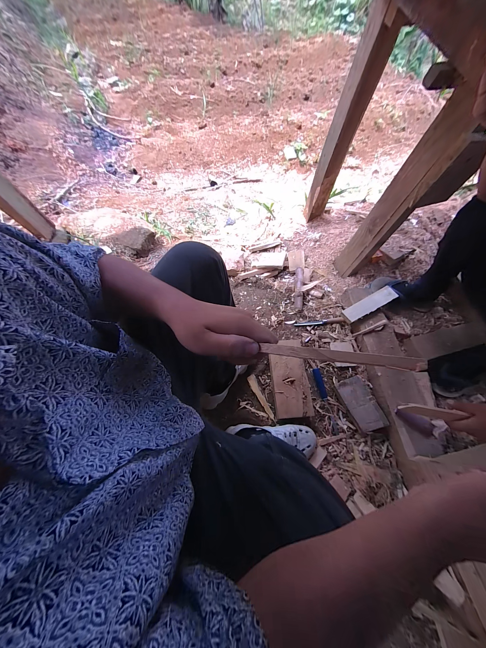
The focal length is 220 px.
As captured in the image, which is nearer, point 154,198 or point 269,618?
point 269,618

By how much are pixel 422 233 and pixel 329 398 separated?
3.067 feet

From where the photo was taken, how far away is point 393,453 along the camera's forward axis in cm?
69.3

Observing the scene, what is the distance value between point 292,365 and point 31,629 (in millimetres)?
704

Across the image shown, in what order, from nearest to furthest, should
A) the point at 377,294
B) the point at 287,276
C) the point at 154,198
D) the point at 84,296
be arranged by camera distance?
the point at 84,296
the point at 377,294
the point at 287,276
the point at 154,198

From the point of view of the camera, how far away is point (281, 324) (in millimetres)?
894

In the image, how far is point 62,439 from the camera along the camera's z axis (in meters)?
0.192

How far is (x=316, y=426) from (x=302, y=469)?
36.8 centimetres

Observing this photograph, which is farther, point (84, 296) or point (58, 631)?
point (84, 296)

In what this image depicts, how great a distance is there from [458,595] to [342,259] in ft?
3.614

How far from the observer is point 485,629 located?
0.496 metres

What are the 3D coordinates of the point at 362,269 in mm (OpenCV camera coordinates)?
(559, -256, 1011)

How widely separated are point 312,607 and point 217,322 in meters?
0.268

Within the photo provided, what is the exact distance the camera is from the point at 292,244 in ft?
4.176

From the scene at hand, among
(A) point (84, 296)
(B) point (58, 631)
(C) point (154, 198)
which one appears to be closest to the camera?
(B) point (58, 631)

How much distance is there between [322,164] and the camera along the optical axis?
100.4 cm

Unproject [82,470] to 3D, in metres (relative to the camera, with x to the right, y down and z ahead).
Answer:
(-0.139, 0.127, 0.188)

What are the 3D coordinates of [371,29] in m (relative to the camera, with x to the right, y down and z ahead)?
(0.402, -0.917, 0.676)

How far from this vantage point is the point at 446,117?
1.761 ft

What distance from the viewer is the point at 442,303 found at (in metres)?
0.940

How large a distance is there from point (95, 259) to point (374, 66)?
1080 millimetres

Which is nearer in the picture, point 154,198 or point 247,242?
point 247,242

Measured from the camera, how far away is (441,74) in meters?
0.489
